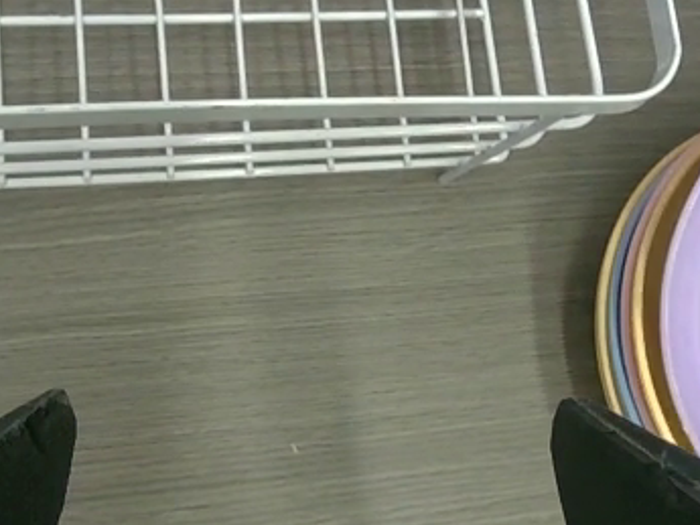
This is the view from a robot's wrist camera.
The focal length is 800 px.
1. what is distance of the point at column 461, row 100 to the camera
The camera is 22 centimeters from the point at column 461, row 100.
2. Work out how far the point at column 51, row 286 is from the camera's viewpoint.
Around 30 centimeters.
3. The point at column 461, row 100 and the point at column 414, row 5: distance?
They're about 15 centimeters apart.
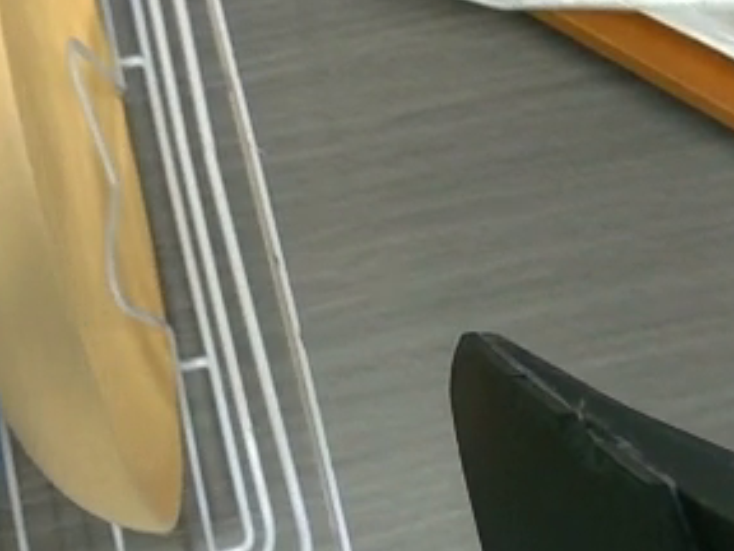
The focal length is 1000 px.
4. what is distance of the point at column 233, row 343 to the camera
The camera is 36 centimeters from the point at column 233, row 343.
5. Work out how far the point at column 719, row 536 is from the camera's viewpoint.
Around 8 centimeters.
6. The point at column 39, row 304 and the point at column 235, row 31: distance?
They're about 23 centimeters apart.
